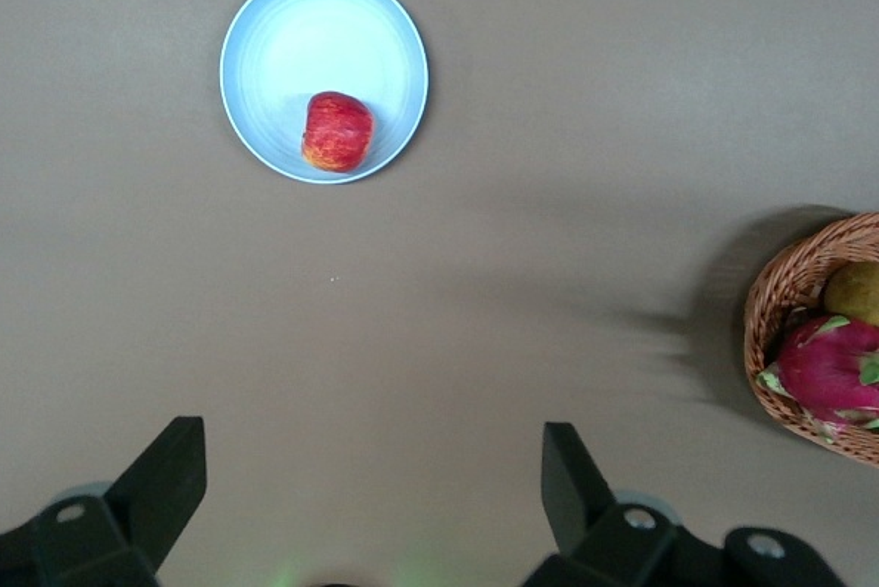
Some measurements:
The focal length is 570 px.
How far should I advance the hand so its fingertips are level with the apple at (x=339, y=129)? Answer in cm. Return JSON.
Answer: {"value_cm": 35.2}
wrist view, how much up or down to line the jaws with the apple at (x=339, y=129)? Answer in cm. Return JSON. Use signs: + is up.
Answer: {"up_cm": 12.8}
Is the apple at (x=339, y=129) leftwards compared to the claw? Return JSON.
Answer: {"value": true}
